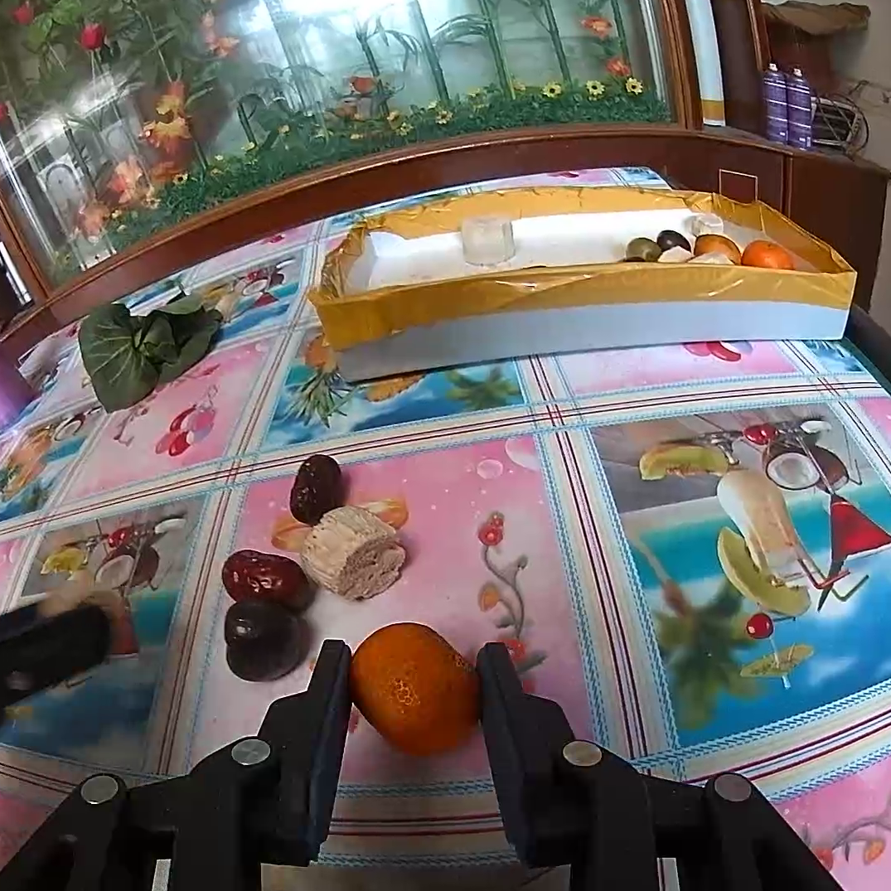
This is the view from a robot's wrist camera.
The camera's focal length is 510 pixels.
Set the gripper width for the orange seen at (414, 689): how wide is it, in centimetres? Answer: Around 3.3 centimeters.
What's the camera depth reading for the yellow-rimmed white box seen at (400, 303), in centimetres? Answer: Around 20.9 centimeters.
